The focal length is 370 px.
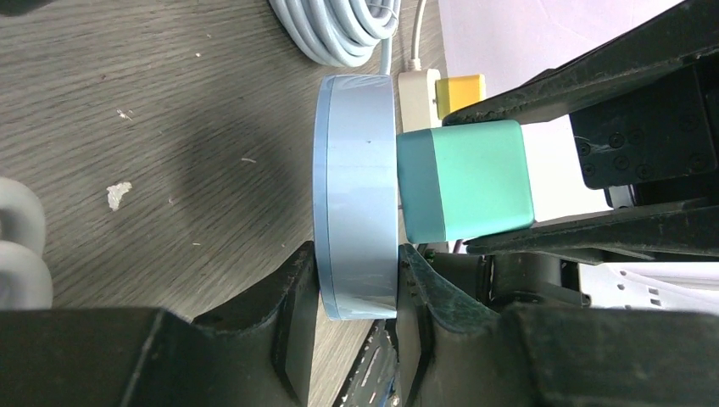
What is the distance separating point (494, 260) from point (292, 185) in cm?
24.0

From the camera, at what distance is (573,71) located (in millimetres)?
124

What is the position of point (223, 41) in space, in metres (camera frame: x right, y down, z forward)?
(-0.061, -0.074, 0.165)

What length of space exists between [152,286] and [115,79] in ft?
0.24

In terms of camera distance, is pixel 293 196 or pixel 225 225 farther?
pixel 293 196

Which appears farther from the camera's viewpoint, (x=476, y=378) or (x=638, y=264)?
(x=638, y=264)

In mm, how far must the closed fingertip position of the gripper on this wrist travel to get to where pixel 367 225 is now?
36

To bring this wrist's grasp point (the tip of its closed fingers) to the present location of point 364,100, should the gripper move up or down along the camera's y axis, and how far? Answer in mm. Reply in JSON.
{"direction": "up", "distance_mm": 54}

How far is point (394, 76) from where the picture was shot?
35.6 cm

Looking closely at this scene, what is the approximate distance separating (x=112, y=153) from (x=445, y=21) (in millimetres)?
540

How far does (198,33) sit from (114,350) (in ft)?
0.51

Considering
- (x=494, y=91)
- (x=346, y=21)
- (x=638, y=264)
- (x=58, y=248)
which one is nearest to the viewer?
(x=58, y=248)

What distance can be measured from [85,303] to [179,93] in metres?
0.08

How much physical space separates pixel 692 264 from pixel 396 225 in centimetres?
40.0

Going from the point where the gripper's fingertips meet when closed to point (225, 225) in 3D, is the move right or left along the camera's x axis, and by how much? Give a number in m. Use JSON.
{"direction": "left", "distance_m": 0.058}

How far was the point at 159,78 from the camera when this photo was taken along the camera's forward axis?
137mm

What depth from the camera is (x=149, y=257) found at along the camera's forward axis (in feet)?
0.44

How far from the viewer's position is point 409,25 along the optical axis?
392 mm

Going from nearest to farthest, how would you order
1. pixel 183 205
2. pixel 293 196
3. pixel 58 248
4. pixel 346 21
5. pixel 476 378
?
pixel 476 378, pixel 58 248, pixel 183 205, pixel 346 21, pixel 293 196

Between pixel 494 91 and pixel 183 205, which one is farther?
pixel 494 91

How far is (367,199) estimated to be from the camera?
0.12 meters

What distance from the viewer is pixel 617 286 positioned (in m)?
0.33

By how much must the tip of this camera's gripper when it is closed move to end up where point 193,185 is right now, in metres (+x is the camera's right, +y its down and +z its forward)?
(-0.066, -0.026, 0.001)

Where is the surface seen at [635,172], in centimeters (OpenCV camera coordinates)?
(11.7, -1.4, 15.4)

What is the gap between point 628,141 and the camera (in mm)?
153

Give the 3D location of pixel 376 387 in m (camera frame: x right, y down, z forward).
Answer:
(0.015, 0.154, 0.311)

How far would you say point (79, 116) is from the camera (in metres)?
0.11
